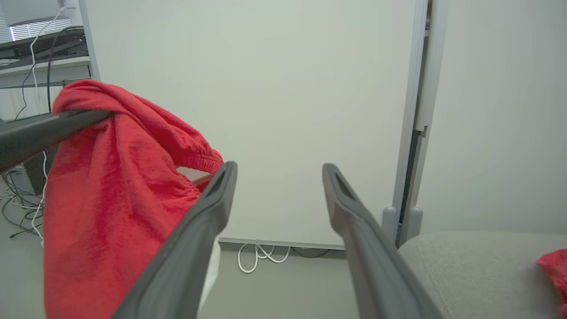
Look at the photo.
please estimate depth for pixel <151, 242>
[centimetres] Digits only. 12.4
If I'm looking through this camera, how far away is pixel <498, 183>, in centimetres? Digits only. 61.9
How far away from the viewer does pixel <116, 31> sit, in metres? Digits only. 0.653
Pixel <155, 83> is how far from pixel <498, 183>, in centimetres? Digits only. 110.2
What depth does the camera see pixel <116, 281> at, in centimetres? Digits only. 12.3
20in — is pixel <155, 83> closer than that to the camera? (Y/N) N
